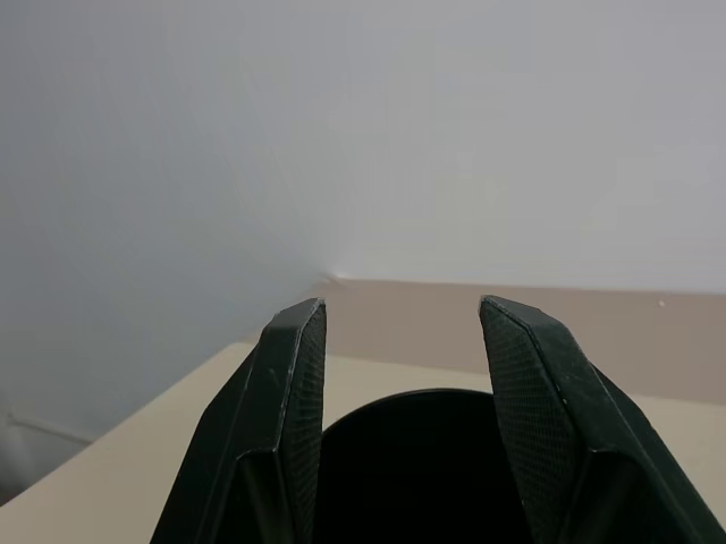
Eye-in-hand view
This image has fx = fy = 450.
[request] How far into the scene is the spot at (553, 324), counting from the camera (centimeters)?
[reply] 7.6 centimeters
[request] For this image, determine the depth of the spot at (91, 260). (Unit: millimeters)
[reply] 819 millimeters
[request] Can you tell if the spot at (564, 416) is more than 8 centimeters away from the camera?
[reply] no
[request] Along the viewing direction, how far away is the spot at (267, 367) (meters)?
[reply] 0.069 meters
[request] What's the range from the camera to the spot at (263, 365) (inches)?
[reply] 2.7 inches
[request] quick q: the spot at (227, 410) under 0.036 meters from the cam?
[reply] no
